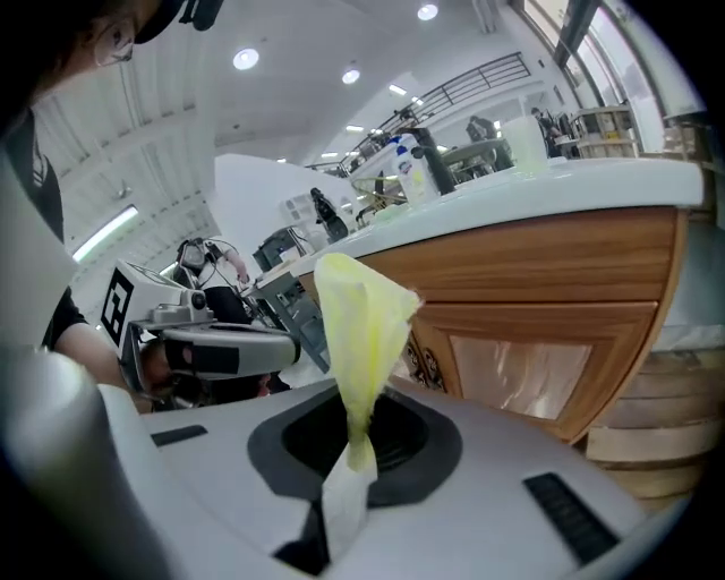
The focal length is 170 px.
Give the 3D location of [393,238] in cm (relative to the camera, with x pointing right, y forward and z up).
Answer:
(3.2, 16.8, 5.5)

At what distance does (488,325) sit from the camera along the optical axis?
152 mm

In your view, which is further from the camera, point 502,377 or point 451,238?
point 502,377

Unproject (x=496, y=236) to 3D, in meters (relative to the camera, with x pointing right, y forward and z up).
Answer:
(0.102, 0.106, 0.042)

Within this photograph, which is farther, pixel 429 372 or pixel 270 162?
pixel 270 162

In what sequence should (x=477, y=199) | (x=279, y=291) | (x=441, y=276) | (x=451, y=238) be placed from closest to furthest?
1. (x=477, y=199)
2. (x=451, y=238)
3. (x=441, y=276)
4. (x=279, y=291)

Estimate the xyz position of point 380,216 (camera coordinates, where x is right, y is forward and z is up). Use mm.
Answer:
(55, 496, 230)

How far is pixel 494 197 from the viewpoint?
91 millimetres

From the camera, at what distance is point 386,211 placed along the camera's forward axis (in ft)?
1.597

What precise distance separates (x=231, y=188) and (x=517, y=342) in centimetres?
400.1

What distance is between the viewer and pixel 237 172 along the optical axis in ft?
8.357

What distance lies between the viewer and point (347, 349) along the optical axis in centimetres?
8.6

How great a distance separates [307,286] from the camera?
0.401 meters

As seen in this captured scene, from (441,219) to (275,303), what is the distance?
1075 millimetres

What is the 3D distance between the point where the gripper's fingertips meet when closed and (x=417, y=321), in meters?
0.141

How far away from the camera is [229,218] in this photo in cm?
240.1

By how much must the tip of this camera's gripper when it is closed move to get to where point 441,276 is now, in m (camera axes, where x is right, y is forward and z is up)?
(0.086, 0.055, 0.068)

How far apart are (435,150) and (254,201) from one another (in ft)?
11.984

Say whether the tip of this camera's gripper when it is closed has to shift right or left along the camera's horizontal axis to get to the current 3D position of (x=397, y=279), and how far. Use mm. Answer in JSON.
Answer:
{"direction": "right", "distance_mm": 49}

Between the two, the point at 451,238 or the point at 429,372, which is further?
the point at 429,372

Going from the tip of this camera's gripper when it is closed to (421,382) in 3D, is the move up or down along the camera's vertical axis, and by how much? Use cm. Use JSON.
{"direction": "down", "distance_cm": 12.1}

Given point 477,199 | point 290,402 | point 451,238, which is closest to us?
point 290,402

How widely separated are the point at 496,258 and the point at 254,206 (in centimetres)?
381.4

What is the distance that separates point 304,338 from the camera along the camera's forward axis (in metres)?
1.127

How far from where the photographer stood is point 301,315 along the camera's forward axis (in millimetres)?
1172

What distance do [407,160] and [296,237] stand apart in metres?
2.527

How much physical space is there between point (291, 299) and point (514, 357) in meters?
1.419
